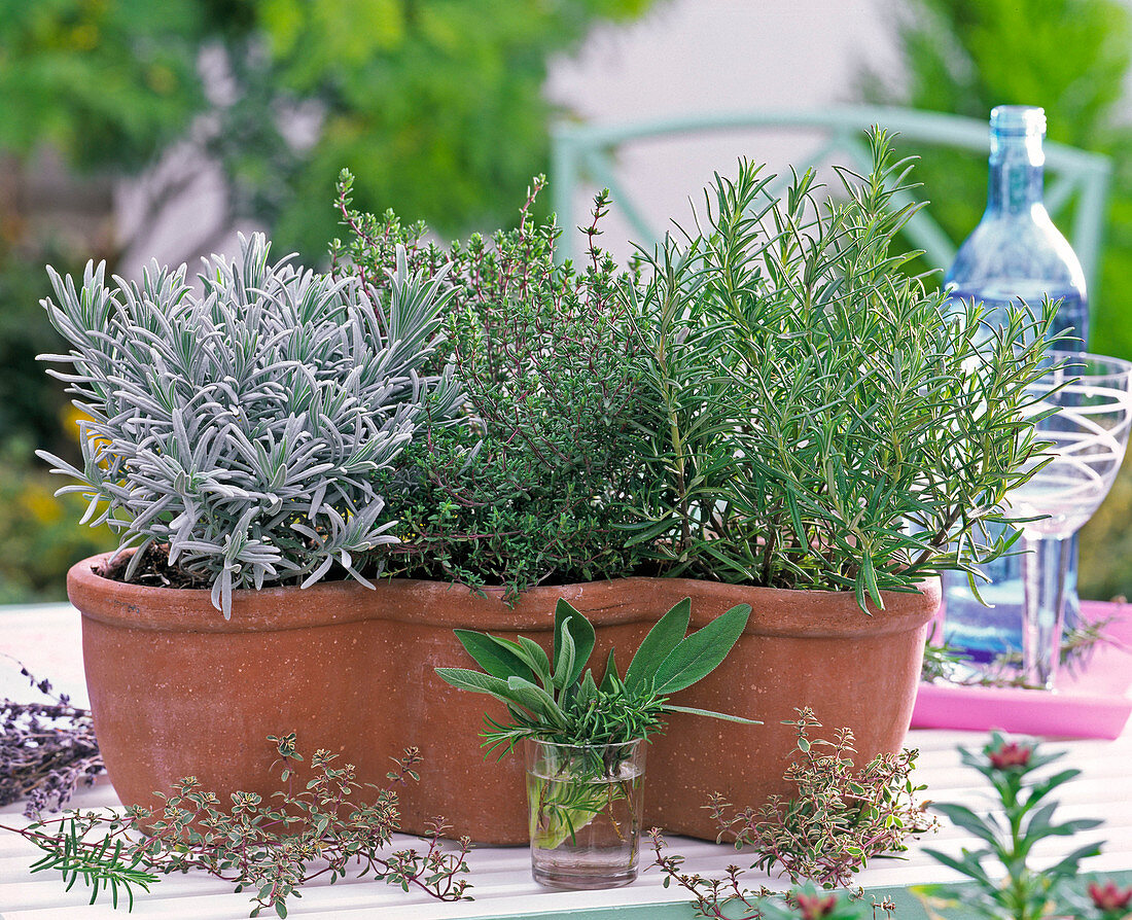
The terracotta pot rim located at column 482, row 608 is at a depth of 92.5 cm.
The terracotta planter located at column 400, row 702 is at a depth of 95.9 cm.
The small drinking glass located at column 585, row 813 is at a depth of 88.7 cm.
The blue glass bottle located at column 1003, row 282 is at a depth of 115.1 cm.
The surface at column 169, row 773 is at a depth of 92.6 cm.
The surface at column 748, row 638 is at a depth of 92.4 cm.
